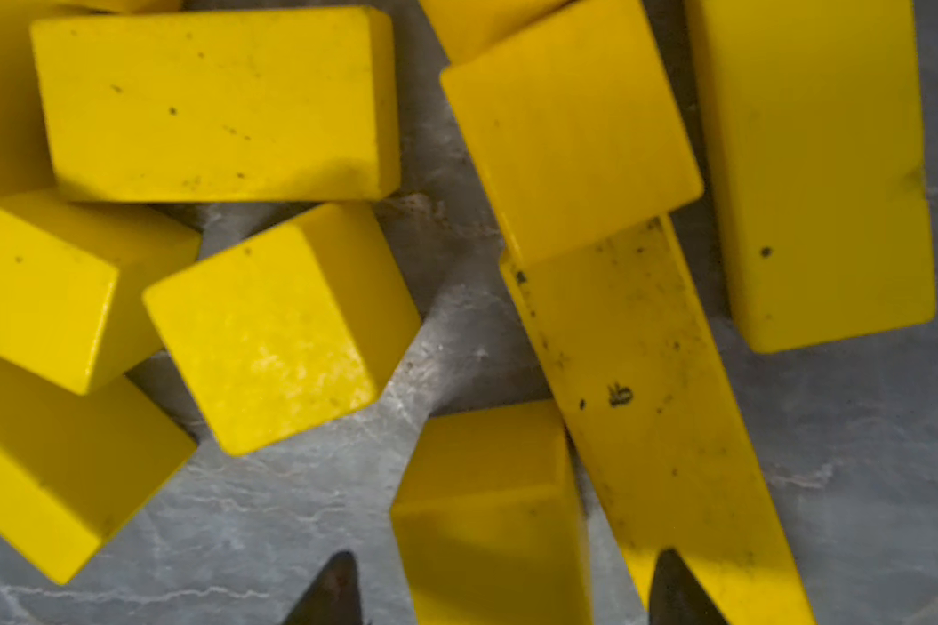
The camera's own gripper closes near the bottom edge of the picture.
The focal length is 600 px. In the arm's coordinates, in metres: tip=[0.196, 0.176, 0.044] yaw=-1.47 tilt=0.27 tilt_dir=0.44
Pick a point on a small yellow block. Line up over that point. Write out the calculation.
Small yellow block: at (492, 532)
Spot straight below the gripper: (505, 566)
Gap right in the picture ~ -0.001 m
Gap up in the picture ~ 0.006 m
Picture right, in the arm's axes = (cos(yaw), sin(yaw)) = (cos(-1.47), sin(-1.47)) = (0.101, -0.995)
Picture up, in the arm's axes = (-sin(yaw), cos(yaw)) = (0.995, 0.101)
Move = gap right * picture right + gap up * picture up = -0.001 * (0.101, -0.995) + 0.006 * (0.995, 0.101) = (0.006, 0.002) m
New position = tip + move = (0.196, 0.176) + (0.006, 0.002) = (0.202, 0.178) m
Length of the move = sqrt(0.006**2 + 0.002**2) = 0.006 m
Lined up before the move (within 0.02 m)? 0.006 < 0.02, so yes
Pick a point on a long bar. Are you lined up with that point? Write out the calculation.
Long bar: at (658, 415)
Spot straight below the gripper: (505, 566)
Gap right in the picture ~ 0.026 m
Gap up in the picture ~ 0.020 m
Picture right, in the arm's axes = (cos(yaw), sin(yaw)) = (cos(-1.47), sin(-1.47)) = (0.101, -0.995)
Picture up, in the arm's axes = (-sin(yaw), cos(yaw)) = (0.995, 0.101)
Move = gap right * picture right + gap up * picture up = 0.026 * (0.101, -0.995) + 0.020 * (0.995, 0.101) = (0.023, -0.024) m
New position = tip + move = (0.196, 0.176) + (0.023, -0.024) = (0.219, 0.152) m
Length of the move = sqrt(0.023**2 + (-0.024)**2) = 0.033 m
Lined up (within 0.02 m)? 0.033 >= 0.02, so no
